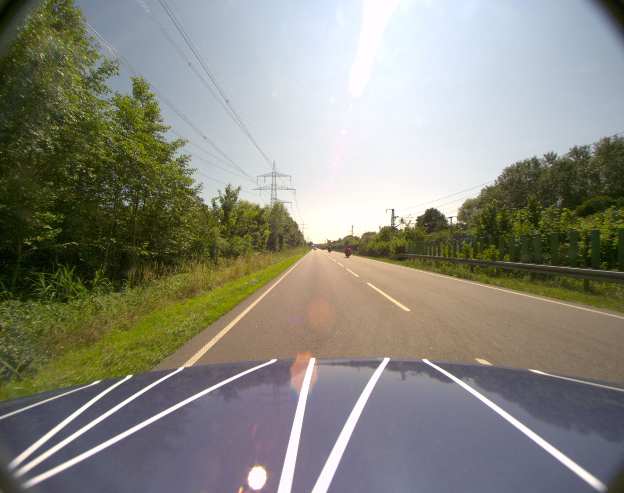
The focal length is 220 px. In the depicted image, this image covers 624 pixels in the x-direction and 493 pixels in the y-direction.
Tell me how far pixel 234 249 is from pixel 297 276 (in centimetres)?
820

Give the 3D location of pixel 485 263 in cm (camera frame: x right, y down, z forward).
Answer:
(881, 76, 1121)

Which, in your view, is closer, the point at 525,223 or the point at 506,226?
the point at 525,223

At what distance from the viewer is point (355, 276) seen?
12.2 meters

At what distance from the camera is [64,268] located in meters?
7.99

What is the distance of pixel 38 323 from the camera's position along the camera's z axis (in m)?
4.08

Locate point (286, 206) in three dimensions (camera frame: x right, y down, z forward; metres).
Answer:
(-4.73, -7.34, 38.36)

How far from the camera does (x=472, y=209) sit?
63.0m

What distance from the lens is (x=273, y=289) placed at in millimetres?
8848

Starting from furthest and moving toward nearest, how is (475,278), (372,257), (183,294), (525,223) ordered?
(372,257), (525,223), (475,278), (183,294)

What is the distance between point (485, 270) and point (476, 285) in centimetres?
394

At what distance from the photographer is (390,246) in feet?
94.5

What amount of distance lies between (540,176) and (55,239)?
2384 inches

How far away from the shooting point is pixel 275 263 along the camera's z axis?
20.7 m

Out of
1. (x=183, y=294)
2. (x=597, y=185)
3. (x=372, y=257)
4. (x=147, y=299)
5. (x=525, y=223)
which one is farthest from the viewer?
(x=597, y=185)

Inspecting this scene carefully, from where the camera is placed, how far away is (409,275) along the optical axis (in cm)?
1177

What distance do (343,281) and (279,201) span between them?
23.7 metres

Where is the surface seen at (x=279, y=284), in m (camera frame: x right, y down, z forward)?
(-1.55, 1.63, 10.01)

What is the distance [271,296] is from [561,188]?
5279 cm

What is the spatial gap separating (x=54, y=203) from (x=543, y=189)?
183 feet

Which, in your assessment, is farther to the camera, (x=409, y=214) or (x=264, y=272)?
(x=409, y=214)

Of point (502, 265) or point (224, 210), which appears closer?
point (502, 265)

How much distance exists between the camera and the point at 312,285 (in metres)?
9.56
